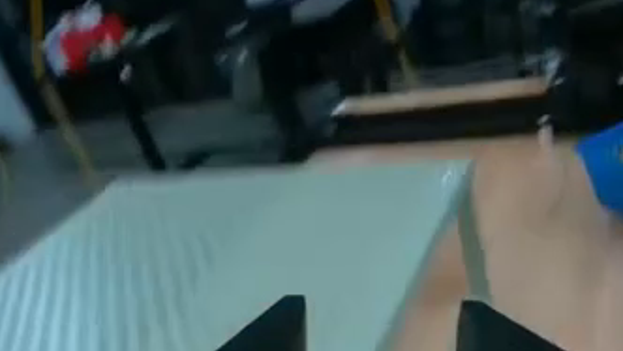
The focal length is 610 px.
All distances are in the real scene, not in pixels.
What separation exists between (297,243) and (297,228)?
2.0cm

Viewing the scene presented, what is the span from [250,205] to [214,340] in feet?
0.489

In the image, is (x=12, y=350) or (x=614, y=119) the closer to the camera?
(x=12, y=350)

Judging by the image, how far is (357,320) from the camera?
0.292 metres

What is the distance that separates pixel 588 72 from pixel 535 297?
0.270 metres

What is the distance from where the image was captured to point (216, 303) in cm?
33.5

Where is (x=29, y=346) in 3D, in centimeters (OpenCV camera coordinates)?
(-16.2, 9.8, 34.4)

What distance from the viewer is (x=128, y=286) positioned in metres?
0.373

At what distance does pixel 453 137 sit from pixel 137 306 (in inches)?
18.73

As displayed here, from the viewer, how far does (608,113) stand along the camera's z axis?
612 mm

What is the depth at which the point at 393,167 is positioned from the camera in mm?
443

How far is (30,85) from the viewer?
3229 millimetres

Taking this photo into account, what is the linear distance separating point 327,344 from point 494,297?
223 mm

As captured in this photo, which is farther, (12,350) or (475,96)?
(475,96)

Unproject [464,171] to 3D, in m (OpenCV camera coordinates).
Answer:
(0.103, -0.002, 0.408)

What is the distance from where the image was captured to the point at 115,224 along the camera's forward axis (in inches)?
18.15

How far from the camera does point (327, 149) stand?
0.794m

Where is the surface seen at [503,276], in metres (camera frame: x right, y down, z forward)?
(0.154, 0.081, 0.479)

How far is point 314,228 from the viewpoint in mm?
387

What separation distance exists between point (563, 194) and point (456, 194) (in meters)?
0.231
